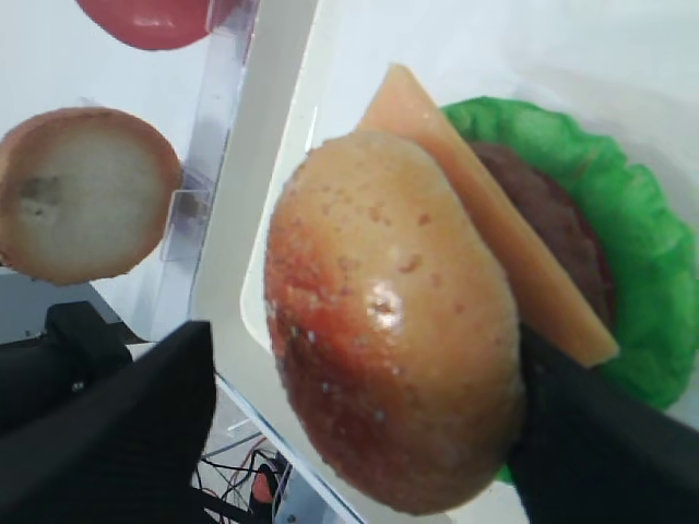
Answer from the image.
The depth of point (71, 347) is 40.3 cm.
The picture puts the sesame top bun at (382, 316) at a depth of 9.1 cm.
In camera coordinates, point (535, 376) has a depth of 9.6 cm.
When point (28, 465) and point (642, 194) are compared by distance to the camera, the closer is point (28, 465).
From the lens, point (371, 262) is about 9.3 cm away.
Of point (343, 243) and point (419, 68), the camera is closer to point (343, 243).
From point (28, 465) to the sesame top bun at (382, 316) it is 5.3 cm.
